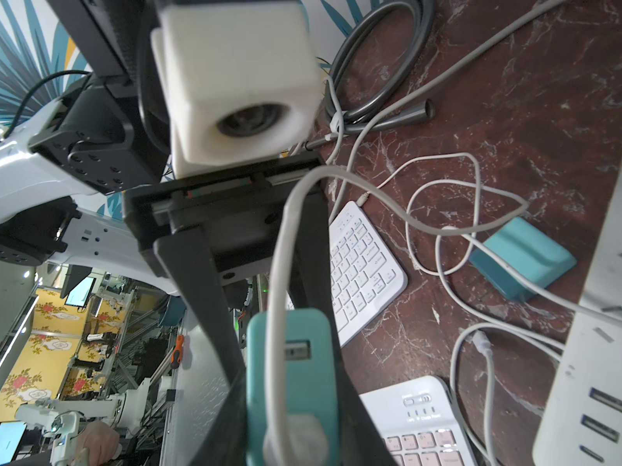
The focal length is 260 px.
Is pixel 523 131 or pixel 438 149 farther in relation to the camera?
pixel 438 149

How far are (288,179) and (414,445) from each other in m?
0.24

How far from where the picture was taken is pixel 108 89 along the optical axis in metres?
0.14

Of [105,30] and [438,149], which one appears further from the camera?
[438,149]

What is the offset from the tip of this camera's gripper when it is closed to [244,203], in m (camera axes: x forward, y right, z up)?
(0.020, -0.023, 0.062)

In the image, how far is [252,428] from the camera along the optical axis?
7.1cm

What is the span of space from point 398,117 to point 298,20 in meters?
0.32

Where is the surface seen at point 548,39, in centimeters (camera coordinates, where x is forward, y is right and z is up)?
(24.8, 20.9, 16.0)

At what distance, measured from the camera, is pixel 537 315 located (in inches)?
8.00

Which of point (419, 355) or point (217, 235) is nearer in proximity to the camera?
point (217, 235)

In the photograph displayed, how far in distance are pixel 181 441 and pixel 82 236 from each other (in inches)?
22.36

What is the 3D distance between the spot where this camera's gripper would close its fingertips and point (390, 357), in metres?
0.21

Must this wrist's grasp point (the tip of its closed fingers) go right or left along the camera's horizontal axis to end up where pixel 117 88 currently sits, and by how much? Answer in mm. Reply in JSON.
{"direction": "left", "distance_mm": 104}

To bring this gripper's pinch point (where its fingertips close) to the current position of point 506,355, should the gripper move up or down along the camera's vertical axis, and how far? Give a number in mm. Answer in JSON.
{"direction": "down", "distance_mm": 36}

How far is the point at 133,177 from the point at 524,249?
280 millimetres

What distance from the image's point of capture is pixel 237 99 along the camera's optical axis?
0.189ft

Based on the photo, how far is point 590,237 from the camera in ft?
0.64

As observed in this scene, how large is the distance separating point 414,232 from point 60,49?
0.68 metres

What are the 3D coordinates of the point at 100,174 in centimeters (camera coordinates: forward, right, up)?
(17.4, -15.1, 3.9)

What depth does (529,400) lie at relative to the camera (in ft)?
0.64

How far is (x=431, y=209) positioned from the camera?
291 mm

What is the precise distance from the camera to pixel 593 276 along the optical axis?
0.550ft

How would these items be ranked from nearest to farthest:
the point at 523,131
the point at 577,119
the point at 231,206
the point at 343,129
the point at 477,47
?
1. the point at 231,206
2. the point at 577,119
3. the point at 523,131
4. the point at 477,47
5. the point at 343,129

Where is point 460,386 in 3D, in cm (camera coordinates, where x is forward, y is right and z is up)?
(22.6, 12.0, -11.6)

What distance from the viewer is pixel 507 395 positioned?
20.3 centimetres

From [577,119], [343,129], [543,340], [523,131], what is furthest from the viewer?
[343,129]

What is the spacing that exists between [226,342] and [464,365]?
212 mm
